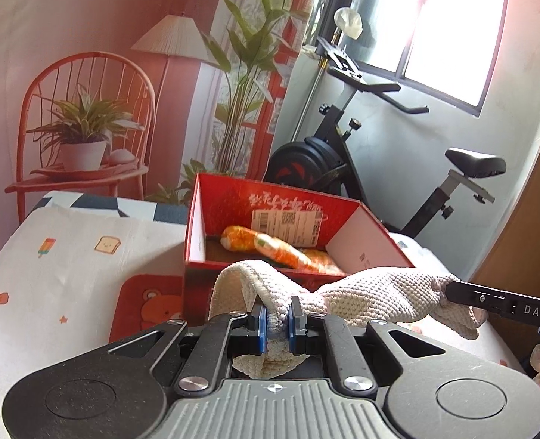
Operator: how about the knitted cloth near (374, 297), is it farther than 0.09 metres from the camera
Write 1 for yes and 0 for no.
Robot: 1
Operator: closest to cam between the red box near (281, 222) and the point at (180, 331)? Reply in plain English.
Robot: The point at (180, 331) is nearer the lens.
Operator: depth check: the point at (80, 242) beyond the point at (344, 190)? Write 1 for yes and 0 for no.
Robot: 0
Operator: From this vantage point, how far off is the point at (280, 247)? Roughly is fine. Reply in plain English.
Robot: It's roughly 0.37 metres from the lens.
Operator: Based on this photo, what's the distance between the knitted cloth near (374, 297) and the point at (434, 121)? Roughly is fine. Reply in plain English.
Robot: 1.26 metres or so.
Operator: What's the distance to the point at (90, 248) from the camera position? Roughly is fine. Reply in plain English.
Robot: Roughly 0.40 metres.
